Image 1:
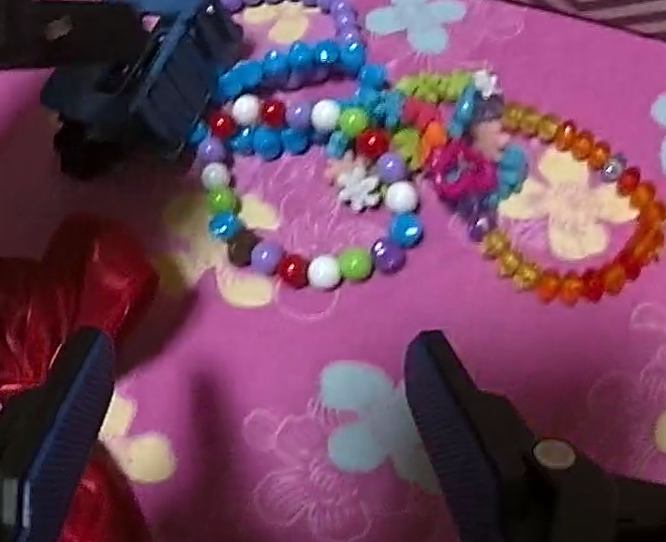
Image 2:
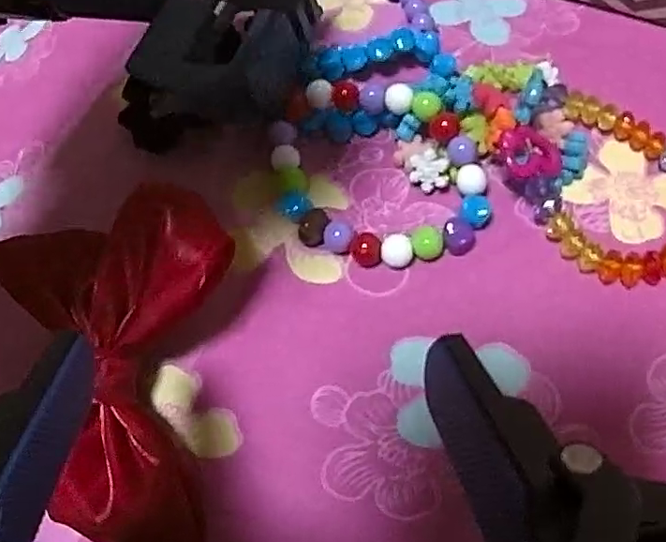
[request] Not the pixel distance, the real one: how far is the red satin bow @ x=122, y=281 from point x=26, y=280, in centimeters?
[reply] 3.1
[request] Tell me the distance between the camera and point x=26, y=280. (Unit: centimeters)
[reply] 15.4
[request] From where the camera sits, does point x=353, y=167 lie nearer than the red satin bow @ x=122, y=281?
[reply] no
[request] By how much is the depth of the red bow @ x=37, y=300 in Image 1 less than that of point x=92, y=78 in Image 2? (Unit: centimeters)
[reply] 8.0
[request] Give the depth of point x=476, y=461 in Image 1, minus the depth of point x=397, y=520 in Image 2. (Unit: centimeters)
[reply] -5.8
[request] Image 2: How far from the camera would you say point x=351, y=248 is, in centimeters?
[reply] 17.0
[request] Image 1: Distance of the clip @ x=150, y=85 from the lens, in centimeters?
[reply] 16.7
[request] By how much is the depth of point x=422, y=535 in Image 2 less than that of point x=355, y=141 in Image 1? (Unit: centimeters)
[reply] 3.5
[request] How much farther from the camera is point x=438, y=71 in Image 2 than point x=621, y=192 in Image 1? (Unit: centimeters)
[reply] 2.5
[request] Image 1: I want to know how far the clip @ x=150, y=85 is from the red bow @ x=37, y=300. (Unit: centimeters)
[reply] 7.6
